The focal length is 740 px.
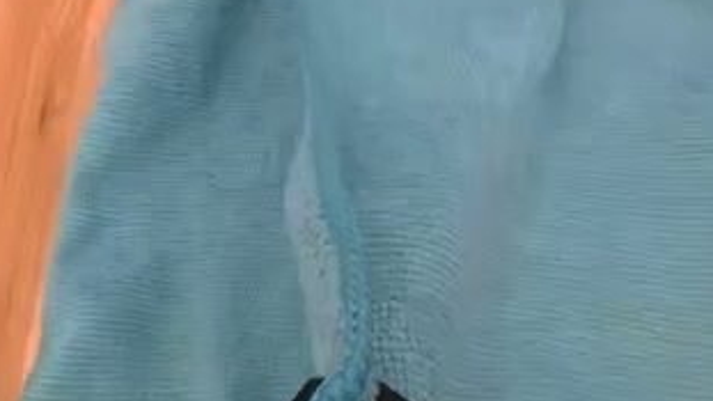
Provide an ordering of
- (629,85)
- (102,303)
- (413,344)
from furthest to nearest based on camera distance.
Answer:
(629,85), (102,303), (413,344)

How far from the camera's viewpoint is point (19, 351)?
0.208 metres

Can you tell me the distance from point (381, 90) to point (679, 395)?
111mm

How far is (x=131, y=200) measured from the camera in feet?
0.719

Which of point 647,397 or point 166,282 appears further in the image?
point 166,282

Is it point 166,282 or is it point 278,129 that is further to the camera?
point 278,129

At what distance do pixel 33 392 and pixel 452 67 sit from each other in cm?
15.0

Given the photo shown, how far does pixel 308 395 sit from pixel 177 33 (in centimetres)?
17.2

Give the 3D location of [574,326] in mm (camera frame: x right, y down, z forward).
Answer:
(54, 32, 191)

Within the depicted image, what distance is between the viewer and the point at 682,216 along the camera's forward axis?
0.206 m

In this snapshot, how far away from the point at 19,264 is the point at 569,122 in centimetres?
16.9

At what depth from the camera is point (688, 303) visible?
19.4 cm

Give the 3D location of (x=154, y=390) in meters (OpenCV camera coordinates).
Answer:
(-0.055, 0.052, 0.194)

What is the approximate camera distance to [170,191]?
0.221 metres

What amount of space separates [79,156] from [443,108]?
4.36 inches

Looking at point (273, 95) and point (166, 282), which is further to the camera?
point (273, 95)

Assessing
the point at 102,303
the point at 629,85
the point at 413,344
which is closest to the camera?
the point at 413,344

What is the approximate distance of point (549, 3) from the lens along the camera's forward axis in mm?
232

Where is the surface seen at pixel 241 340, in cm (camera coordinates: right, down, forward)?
(-3.2, 3.8, 20.0)

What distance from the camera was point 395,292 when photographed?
0.187 meters

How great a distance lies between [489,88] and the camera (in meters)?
0.218

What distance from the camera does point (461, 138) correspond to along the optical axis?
0.211 m

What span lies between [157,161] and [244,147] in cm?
2.7
